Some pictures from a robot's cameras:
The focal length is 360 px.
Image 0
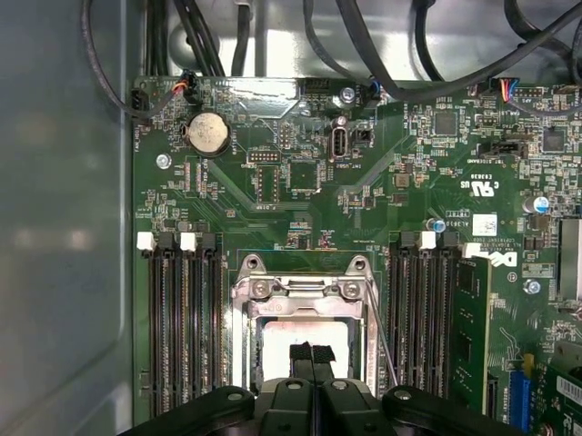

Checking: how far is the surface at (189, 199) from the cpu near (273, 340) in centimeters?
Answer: 8.5 cm
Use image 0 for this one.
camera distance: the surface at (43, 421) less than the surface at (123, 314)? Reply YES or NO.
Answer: YES
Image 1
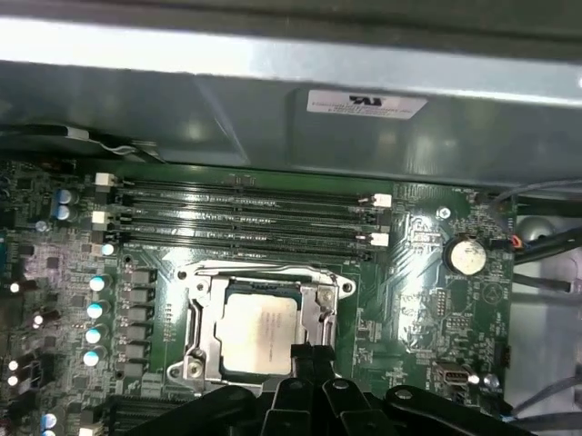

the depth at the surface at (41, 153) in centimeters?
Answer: 19.5 cm
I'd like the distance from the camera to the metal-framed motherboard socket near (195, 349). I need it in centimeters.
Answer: 20.1 cm
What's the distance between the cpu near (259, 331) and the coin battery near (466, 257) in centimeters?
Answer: 12.4 cm
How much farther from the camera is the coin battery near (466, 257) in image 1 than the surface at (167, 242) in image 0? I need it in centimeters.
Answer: 3.1 cm
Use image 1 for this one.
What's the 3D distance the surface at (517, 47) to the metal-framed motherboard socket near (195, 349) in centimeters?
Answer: 19.6 cm
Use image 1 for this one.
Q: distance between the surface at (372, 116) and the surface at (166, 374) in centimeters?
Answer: 18.1 cm
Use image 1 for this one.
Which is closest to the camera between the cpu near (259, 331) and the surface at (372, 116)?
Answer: the surface at (372, 116)
